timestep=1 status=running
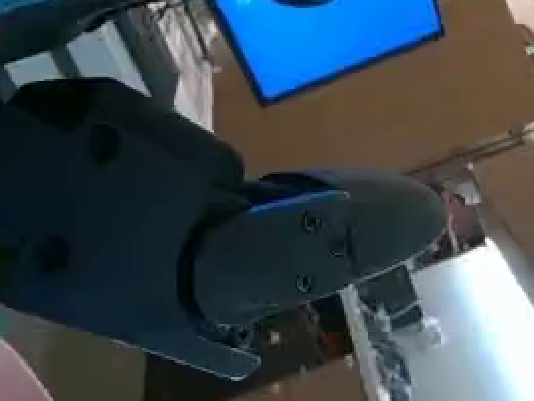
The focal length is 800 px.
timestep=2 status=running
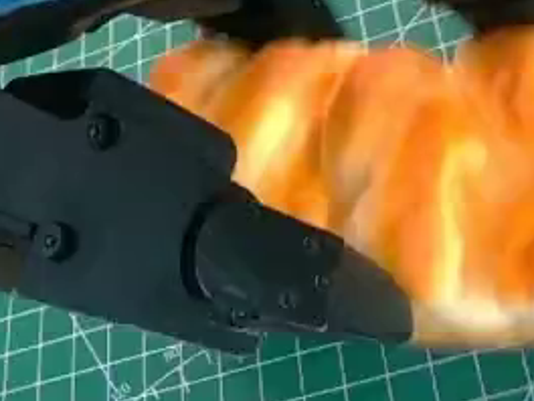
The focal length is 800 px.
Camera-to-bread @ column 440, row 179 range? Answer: 0.13m
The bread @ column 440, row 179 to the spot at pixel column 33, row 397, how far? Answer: 0.12m
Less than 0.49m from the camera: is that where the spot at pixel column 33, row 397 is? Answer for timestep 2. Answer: yep
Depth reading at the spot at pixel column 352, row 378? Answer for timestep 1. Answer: 2.58m
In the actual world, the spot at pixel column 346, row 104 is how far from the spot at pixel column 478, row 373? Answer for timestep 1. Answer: 1.14m
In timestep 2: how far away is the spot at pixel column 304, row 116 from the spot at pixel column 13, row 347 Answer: 0.11m
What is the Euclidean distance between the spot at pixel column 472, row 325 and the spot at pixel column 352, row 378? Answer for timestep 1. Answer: 0.52m
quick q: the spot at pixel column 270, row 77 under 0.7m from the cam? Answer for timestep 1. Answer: nope
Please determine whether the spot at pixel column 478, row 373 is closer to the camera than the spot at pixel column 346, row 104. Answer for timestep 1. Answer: nope
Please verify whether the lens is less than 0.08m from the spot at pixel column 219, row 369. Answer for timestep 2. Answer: nope
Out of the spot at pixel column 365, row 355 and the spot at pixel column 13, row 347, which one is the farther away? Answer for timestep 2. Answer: the spot at pixel column 13, row 347
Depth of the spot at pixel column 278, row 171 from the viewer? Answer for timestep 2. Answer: 0.14m
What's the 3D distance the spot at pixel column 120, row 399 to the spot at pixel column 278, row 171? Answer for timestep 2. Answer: 0.08m
